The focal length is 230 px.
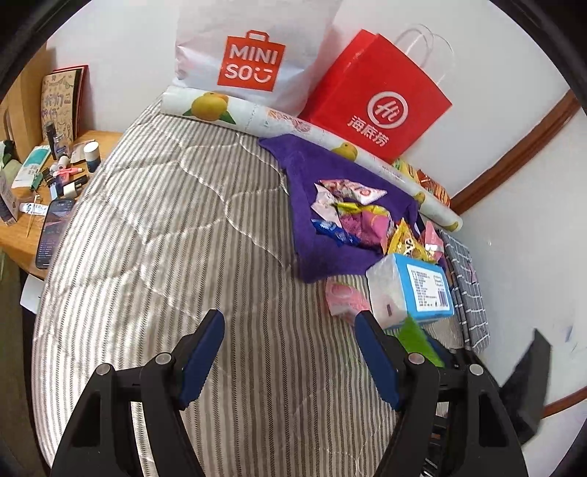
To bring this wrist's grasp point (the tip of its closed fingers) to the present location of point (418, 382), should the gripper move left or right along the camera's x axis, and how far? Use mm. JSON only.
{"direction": "right", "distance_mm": 44}

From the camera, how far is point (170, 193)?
221 millimetres

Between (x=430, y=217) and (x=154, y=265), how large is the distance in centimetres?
65.7

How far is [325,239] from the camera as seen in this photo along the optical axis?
0.238 meters

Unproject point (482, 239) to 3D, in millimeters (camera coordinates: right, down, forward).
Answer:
(714, -58, 606)

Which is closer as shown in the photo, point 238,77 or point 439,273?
point 238,77

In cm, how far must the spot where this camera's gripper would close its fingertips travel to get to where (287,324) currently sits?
9.3

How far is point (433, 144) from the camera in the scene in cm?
51.3

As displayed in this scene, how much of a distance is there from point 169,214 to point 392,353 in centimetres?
22.7

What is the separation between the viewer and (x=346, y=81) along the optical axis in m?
0.296

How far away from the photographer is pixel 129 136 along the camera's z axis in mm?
223

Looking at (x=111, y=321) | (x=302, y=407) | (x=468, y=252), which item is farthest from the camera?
(x=468, y=252)

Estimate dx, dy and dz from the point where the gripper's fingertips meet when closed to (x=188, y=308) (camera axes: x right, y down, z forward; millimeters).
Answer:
(-87, 12, 47)

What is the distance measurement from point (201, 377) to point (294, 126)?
357 mm

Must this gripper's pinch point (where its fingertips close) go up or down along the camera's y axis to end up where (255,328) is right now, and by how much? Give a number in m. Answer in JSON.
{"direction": "down", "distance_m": 0.034}

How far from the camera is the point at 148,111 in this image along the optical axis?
0.850ft

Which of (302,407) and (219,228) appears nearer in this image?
(302,407)

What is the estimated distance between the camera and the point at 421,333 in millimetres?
188

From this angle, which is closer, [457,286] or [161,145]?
[161,145]

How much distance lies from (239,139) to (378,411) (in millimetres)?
436

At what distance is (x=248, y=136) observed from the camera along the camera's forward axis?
0.339 metres

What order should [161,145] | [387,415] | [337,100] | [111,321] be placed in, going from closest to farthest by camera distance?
[111,321] < [387,415] < [161,145] < [337,100]

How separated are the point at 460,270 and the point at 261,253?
0.482 meters

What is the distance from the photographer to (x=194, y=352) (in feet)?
0.252

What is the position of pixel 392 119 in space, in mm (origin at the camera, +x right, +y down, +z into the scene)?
(204, -268, 356)

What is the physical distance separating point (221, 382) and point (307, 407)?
0.284 feet

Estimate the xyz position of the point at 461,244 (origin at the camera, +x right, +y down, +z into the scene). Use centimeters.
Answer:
(53.3, -3.0, 55.1)
